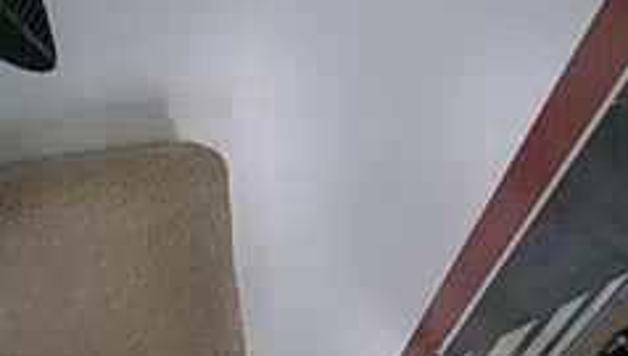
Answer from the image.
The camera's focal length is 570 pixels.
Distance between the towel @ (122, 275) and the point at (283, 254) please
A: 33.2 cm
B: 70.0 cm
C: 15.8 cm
C
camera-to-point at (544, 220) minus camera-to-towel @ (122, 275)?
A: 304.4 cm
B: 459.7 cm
A
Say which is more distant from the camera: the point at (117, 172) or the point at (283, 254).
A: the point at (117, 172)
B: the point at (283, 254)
B
